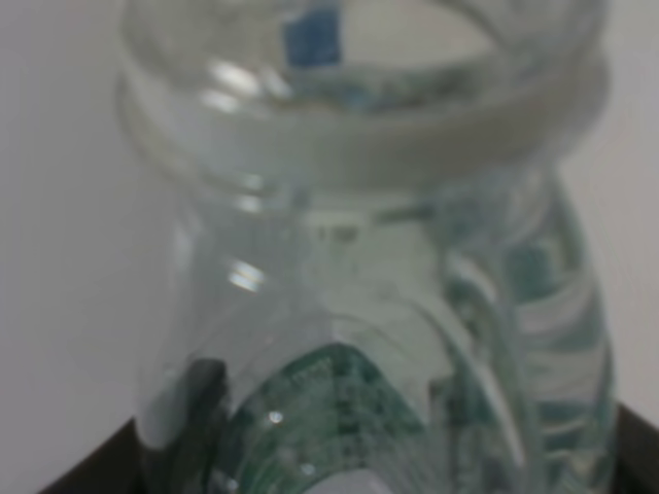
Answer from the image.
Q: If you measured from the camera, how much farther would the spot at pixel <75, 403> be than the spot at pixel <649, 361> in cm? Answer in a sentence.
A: I'd say 6.3 cm.
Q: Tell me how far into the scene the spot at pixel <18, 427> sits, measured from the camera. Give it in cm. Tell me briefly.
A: Roughly 24.0 cm.
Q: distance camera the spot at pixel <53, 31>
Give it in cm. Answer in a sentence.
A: The camera is 22.8 cm from the spot at pixel <53, 31>.
